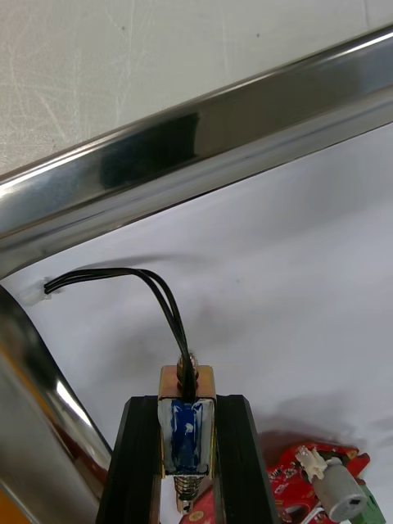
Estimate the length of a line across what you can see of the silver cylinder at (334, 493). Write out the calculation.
True size ≈ 1.6 cm
Endpoints: (321, 502), (355, 479)
Apparent size = √((355 − 321)² + (502 − 479)²) = 41 px
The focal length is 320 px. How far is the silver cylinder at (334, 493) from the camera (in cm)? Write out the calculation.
Depth = focal length × true size / apparent size = 320 × 1.6 / 41 = 12.5 cm
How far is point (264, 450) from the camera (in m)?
0.14
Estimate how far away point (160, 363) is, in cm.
11.8
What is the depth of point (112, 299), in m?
0.11
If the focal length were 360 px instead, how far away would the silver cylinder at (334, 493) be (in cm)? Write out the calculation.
Depth = focal length × true size / apparent size = 360 × 1.6 / 41 = 14.0 cm
